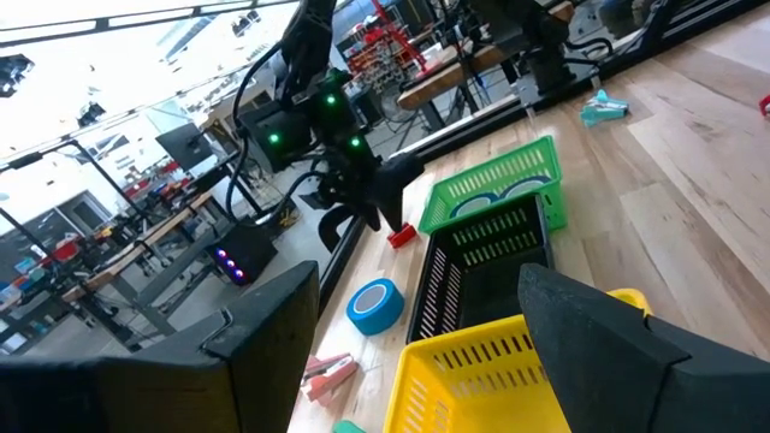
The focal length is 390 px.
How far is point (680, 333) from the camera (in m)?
0.065
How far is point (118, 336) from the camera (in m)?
3.300
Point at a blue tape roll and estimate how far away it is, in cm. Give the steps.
Pixel: (375, 306)
Opposite edges: (353, 324), (398, 291)
Span in the image = √((398 − 353)² + (324 − 291)²) = 56 px
True span ≈ 5.8 cm
Depth = focal length × true span ÷ span in the image = 390 × 5.8 ÷ 56 = 40.4 cm
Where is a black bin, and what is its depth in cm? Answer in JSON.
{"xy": [483, 247], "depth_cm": 39.6}
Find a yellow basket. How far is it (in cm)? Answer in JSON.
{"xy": [472, 386], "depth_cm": 27.3}
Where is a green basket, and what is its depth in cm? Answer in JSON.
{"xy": [527, 162], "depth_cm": 45.4}
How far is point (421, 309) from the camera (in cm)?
31.7
